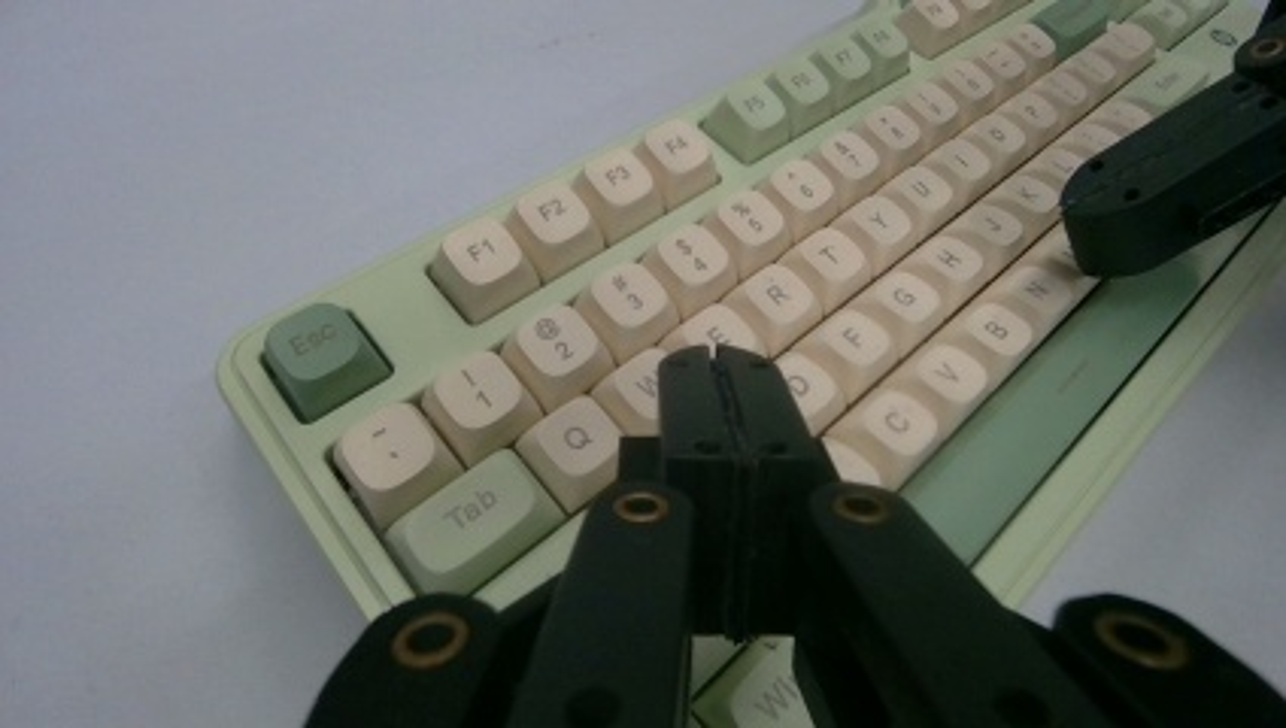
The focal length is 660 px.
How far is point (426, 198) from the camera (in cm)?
20.2
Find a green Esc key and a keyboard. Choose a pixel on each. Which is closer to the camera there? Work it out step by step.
Green Esc key: pixel (323, 359), depth ≈ 12.4 cm
Keyboard: pixel (814, 225), depth ≈ 16.4 cm
Comparison: 12.4 < 16.4
Answer: green Esc key
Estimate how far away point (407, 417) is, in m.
0.121
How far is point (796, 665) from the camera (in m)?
0.078
